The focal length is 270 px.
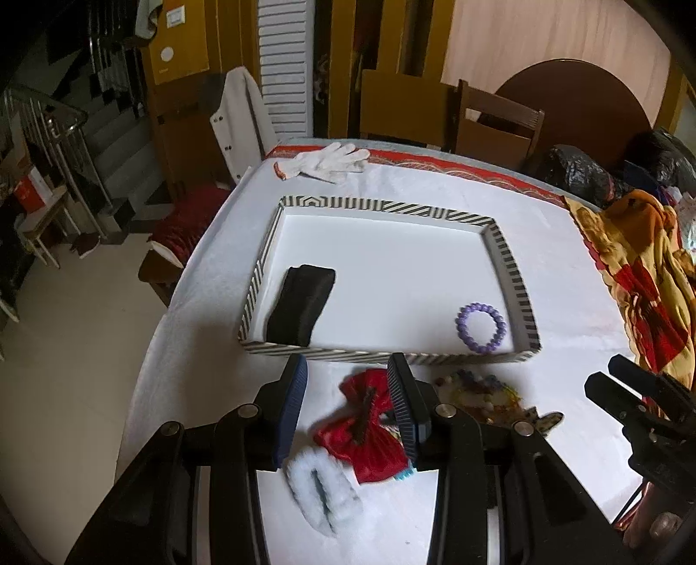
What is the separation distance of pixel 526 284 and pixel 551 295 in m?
0.053

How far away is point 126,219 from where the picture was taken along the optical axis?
145.1cm

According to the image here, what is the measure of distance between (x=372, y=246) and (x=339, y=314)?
11.5 centimetres

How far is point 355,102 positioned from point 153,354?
107.7cm

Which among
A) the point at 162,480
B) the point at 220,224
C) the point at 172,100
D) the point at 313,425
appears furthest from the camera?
the point at 172,100

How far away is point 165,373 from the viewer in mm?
242

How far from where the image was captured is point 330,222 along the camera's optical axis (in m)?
0.382

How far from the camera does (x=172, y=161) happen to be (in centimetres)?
80.2

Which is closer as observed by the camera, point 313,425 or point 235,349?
point 313,425

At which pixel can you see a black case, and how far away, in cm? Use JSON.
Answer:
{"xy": [302, 304], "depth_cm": 26.8}

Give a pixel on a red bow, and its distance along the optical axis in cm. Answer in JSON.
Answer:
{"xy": [370, 428], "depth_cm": 20.5}

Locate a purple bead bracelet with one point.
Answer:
[481,327]

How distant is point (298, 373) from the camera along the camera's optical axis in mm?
105

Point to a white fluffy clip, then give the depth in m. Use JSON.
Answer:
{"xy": [322, 491], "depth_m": 0.163}

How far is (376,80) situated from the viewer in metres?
0.747

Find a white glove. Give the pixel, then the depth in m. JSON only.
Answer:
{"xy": [326, 161], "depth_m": 0.481}

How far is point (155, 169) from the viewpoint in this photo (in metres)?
1.725

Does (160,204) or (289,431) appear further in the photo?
(160,204)

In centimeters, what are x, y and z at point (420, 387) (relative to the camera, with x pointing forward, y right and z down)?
(9.2, 2.7, 3.5)

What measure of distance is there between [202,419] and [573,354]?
18.99 inches

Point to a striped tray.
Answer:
(383, 351)

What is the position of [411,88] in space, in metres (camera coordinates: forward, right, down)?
(0.749, 0.228, -0.744)

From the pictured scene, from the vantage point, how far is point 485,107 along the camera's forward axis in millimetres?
704
